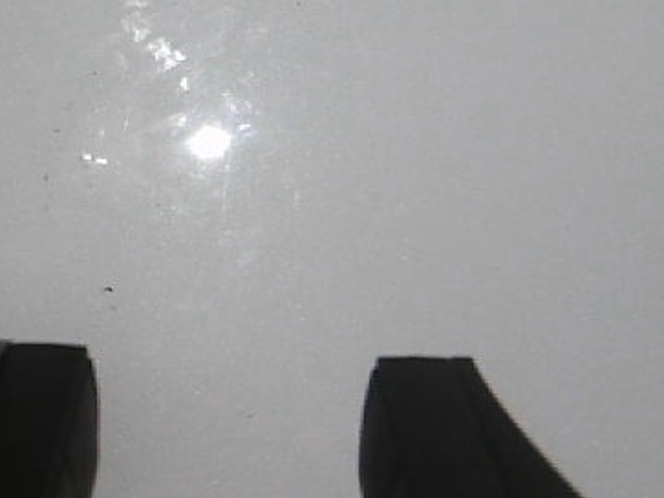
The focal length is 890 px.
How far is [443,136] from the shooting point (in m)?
0.345

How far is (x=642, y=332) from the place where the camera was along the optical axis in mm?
318

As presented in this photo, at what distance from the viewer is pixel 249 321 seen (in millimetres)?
312

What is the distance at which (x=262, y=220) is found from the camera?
0.328 m

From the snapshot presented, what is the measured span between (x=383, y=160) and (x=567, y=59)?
0.086 m

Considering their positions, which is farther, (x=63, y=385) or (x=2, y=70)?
(x=2, y=70)

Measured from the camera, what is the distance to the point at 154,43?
1.170ft

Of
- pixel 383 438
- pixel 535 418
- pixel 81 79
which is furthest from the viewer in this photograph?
pixel 81 79

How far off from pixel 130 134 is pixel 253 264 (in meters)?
0.072

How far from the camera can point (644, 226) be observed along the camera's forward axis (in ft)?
1.095

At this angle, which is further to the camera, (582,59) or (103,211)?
(582,59)

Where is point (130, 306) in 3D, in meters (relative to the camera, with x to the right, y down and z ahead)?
(-0.071, 0.020, 0.312)

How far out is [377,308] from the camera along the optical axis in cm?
31.6

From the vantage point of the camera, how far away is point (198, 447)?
29.5cm

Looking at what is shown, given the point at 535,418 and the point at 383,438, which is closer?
the point at 383,438

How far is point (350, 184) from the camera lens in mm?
335

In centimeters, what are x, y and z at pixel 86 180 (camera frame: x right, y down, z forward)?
(-9.2, -2.6, 33.1)

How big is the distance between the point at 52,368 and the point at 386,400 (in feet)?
0.132

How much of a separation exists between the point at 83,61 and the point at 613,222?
8.31 inches

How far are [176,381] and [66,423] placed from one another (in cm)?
20.9

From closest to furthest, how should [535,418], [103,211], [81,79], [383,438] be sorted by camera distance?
[383,438] → [535,418] → [103,211] → [81,79]

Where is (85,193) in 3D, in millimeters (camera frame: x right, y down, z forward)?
(-92, -21, 329)
